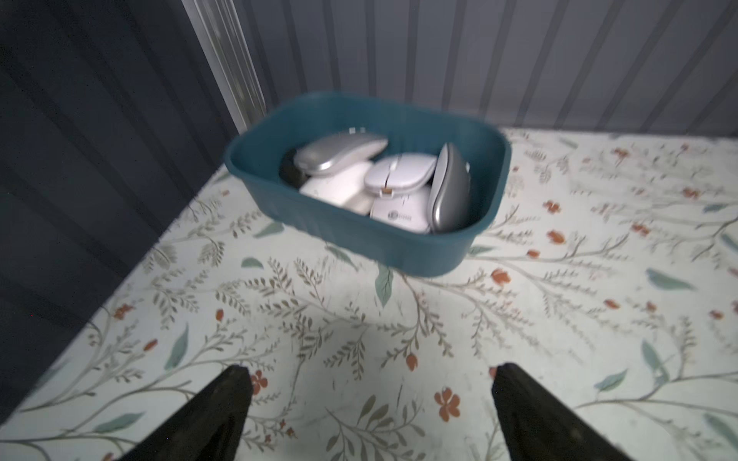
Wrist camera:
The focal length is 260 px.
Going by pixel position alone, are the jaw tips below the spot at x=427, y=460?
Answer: No.
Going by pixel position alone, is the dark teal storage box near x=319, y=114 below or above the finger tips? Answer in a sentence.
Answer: In the shot, the dark teal storage box near x=319, y=114 is above the finger tips.
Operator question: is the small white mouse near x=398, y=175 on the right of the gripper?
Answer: Yes
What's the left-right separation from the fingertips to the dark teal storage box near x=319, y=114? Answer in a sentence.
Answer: It comes to 6.1 centimetres left.
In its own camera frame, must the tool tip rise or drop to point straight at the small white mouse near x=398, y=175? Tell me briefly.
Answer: Direction: up.
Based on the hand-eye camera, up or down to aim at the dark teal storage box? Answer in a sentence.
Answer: Go up to aim at the dark teal storage box.
